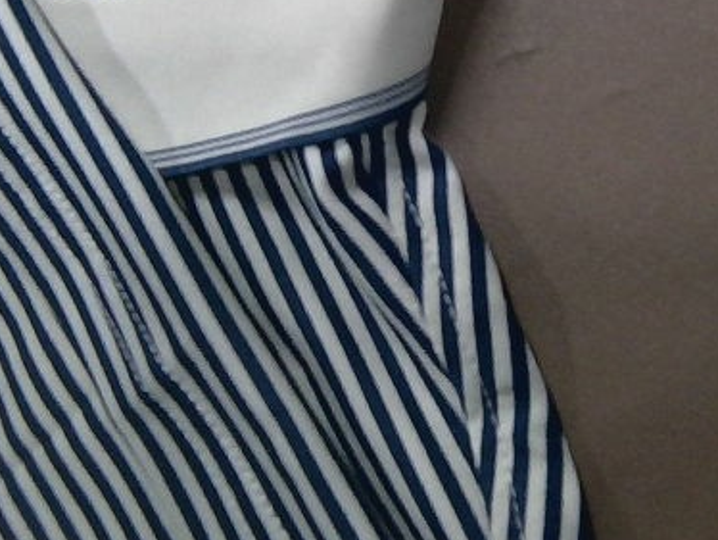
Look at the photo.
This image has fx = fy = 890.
Question: What's the distance from my viewpoint to the surface at <75, 281>? Say it as you would aloud.
Answer: twenty centimetres

Question: Find the depth of the surface at <557, 490>. Say it as you would aloud.
Answer: sixteen centimetres

Question: What's the z-distance of the surface at <400, 123> from the camera? Say it as you would aloud.
Answer: seventeen centimetres

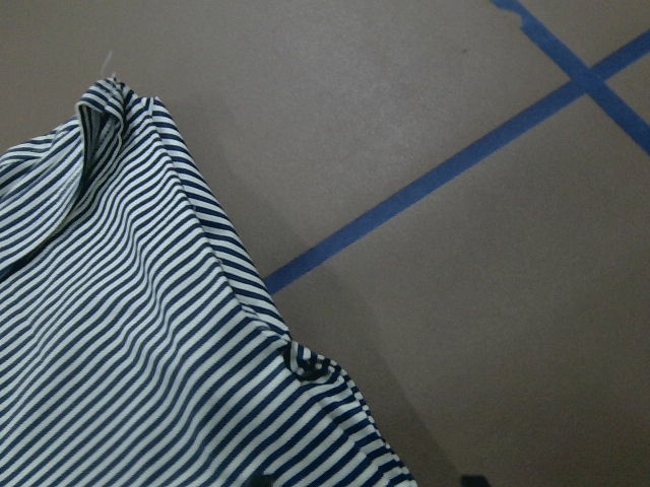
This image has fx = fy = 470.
Question: What's the distance from my viewpoint to the surface at <313, 308>? Say it as you would aloud.
Answer: twenty-three centimetres

Question: Find the depth of the surface at <136, 366>. Say it as you would aloud.
Answer: twenty-two centimetres

Question: What's the z-distance of the surface at <602, 43> from the camera? Say it as you would aloud.
Answer: twenty-three centimetres

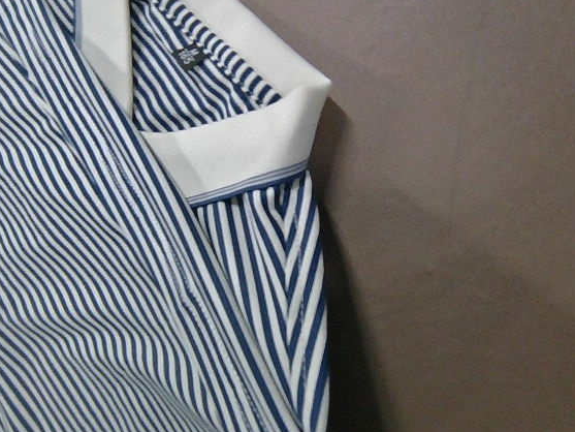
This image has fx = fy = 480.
Question: What's the distance from my viewpoint to the surface at <55, 321>? Say it as you would aloud.
Answer: twenty-five centimetres

Question: Find the depth of the surface at <428, 73>. Say it as you would aloud.
Answer: twenty-one centimetres

Question: What's the z-distance of the surface at <228, 196> from the camera? Say it as you would aloud.
Answer: twenty-one centimetres

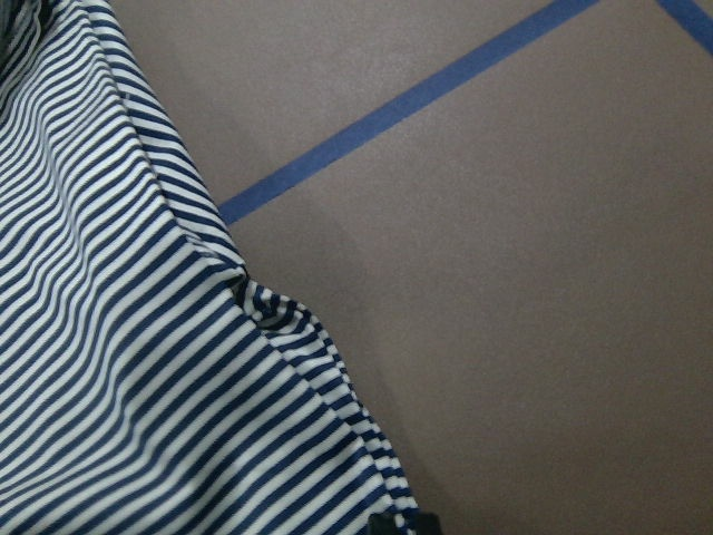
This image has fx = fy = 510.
Question: What's the distance from my viewpoint to the surface at <352, 290>? Say it as you would aloud.
Answer: eighteen centimetres

Question: Find the depth of the surface at <549, 26>. Say it as you would aloud.
Answer: twenty centimetres

Question: What's the z-distance of the surface at <111, 227> from the camera? Say it as you would aloud.
Answer: eighteen centimetres

